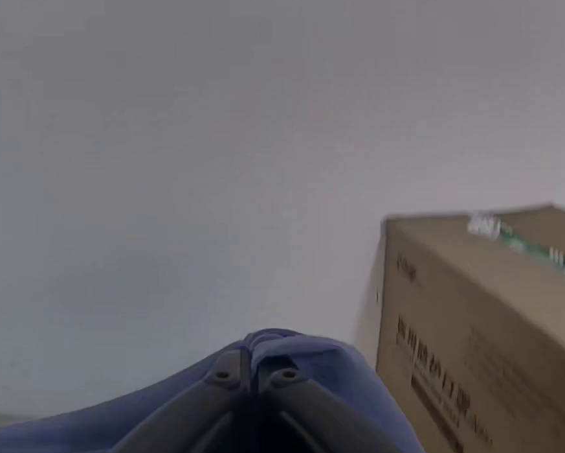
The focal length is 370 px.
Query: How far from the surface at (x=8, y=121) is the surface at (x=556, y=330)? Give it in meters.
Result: roughly 0.994 m
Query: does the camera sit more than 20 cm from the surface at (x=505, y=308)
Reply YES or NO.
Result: YES
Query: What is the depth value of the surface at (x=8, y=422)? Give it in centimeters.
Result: 73.0 cm.
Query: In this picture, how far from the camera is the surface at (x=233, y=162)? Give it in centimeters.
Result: That's 72.4 cm.
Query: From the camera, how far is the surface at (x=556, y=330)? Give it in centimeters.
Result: Estimated at 34.6 cm.
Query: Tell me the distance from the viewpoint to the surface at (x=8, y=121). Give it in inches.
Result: Roughly 23.9 in.
